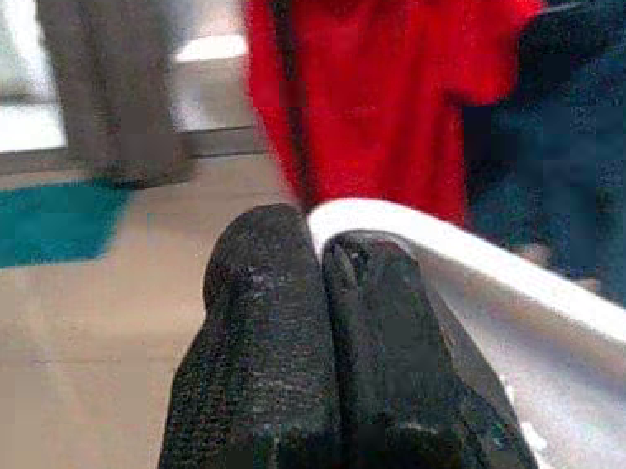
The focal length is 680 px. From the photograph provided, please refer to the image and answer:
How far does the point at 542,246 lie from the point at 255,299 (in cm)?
64.3

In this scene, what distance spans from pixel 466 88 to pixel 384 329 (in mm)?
506

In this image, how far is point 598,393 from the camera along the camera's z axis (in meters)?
0.105

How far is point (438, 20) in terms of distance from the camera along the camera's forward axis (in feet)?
1.757

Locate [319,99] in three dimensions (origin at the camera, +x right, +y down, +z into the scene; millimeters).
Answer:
(6, -136, 678)

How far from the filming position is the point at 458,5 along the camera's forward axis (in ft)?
1.701

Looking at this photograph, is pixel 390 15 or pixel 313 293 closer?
pixel 313 293

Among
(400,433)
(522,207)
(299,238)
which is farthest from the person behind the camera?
(522,207)

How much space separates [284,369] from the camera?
0.063 metres

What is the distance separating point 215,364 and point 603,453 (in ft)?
0.223

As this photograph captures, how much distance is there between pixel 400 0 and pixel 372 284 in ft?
1.716

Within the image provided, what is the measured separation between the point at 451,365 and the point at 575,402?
0.048 m

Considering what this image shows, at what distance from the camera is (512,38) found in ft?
1.671

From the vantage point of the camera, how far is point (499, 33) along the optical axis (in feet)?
1.662

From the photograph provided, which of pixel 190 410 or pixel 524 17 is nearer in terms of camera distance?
pixel 190 410

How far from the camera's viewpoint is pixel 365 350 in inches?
2.60

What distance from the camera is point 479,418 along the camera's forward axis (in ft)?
0.207

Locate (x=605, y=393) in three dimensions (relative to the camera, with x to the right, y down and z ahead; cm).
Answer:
(4.3, 2.3, 10.5)

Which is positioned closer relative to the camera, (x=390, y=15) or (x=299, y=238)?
(x=299, y=238)

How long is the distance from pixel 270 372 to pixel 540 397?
5.9 cm

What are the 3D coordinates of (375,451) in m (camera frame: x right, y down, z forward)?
(0.005, 0.019, 0.060)

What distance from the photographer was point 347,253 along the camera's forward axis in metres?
0.080

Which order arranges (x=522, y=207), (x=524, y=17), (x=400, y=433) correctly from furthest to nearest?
(x=522, y=207)
(x=524, y=17)
(x=400, y=433)
